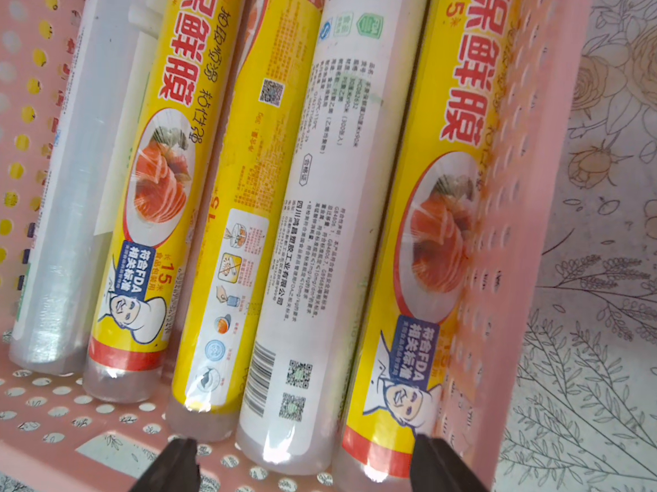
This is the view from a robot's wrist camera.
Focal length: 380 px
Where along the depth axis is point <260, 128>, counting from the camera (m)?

I'd say 0.185 m.

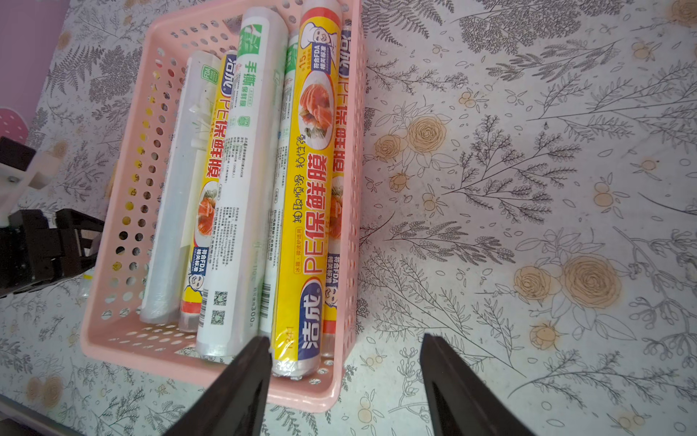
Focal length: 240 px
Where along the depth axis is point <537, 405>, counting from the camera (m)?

I'd say 0.195 m.

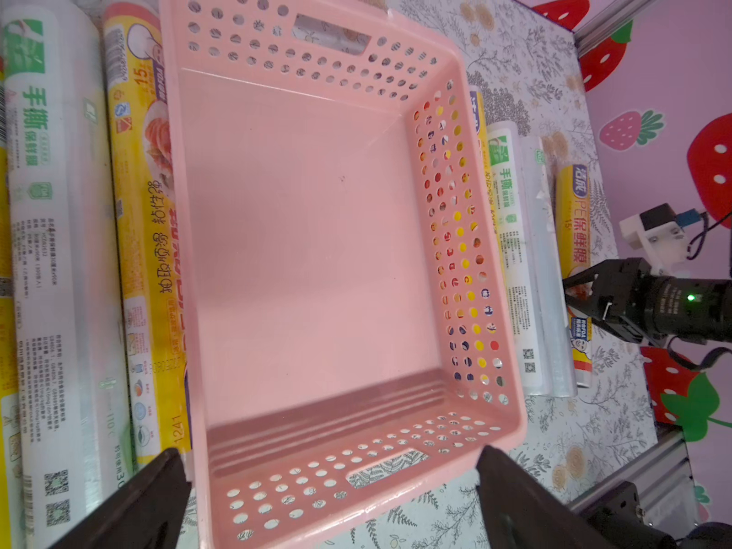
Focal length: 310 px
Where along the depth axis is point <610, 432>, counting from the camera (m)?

I'd say 0.475 m.

